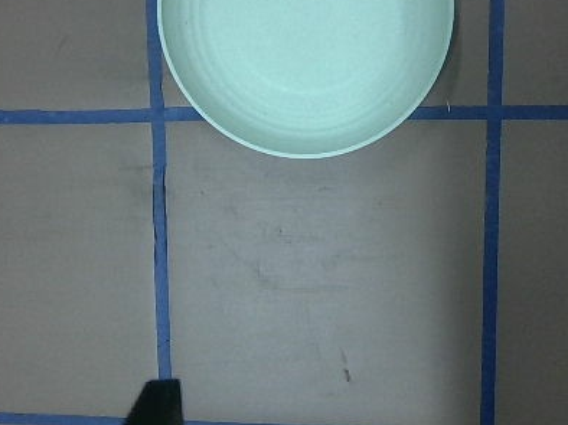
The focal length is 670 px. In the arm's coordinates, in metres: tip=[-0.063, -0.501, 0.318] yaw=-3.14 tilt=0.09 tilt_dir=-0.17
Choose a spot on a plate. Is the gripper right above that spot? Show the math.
Plate: pixel (304, 0)
Spot straight below the gripper: (388, 193)
Gap right in the picture: about -0.059 m
Gap up in the picture: about 0.137 m
Picture right, in the arm's axes = (cos(yaw), sin(yaw)) = (cos(-3.14), sin(-3.14)) = (-1.000, -0.002)
Picture up, in the arm's axes = (-sin(yaw), cos(yaw)) = (0.002, -1.000)
Move = gap right * picture right + gap up * picture up = -0.059 * (-1.000, -0.002) + 0.137 * (0.002, -1.000) = (0.059, -0.137) m
Target = tip + move = (-0.063, -0.501) + (0.059, -0.137) = (-0.004, -0.638) m
Length of the move = sqrt(0.059^2 + (-0.137)^2) = 0.149 m
Lined up (within 0.02 m)? 0.149 >= 0.02, so no
